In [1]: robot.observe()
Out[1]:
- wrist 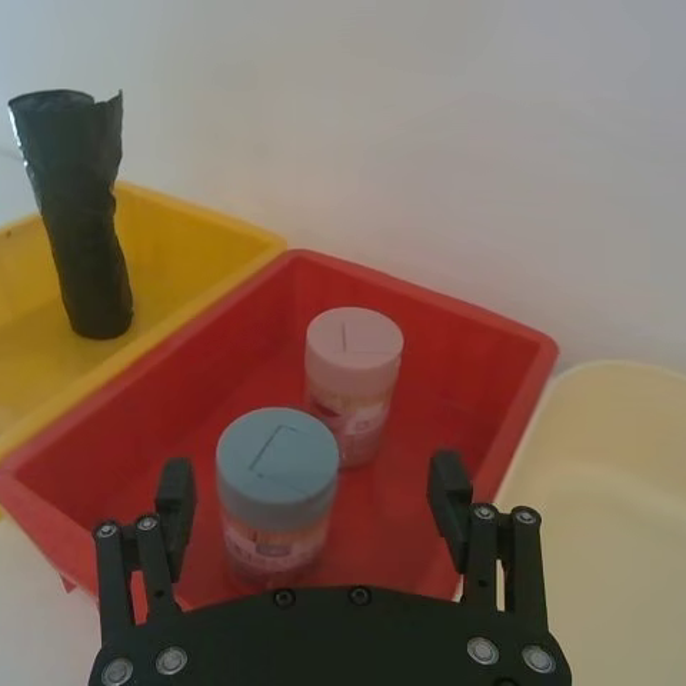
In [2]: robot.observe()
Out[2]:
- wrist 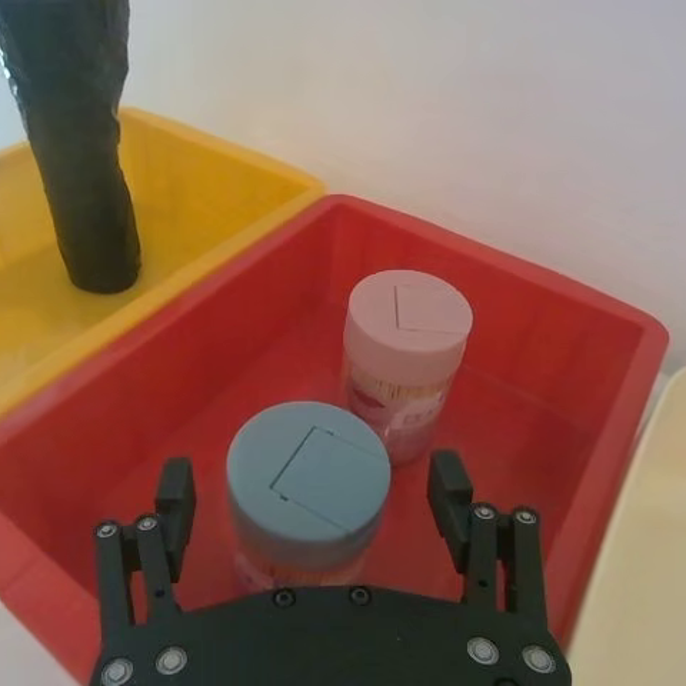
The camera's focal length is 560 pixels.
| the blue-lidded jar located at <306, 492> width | 4.6 cm |
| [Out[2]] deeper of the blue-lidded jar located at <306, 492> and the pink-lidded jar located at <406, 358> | the pink-lidded jar |
